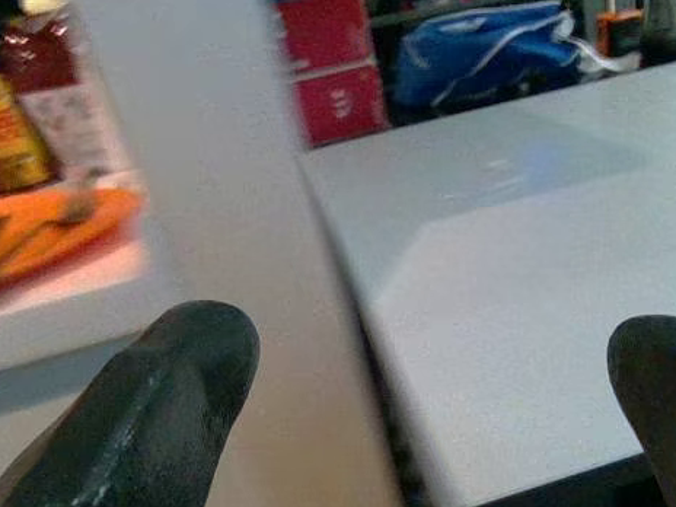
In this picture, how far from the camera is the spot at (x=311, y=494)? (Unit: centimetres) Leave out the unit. 41.0
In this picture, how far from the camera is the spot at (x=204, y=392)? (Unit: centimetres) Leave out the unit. 8.4
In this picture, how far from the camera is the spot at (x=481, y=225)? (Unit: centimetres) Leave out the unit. 47.7
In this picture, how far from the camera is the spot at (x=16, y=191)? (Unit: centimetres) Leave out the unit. 72.9
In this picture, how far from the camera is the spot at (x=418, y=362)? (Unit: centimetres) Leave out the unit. 32.1
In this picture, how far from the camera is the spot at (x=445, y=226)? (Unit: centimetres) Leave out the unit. 48.9
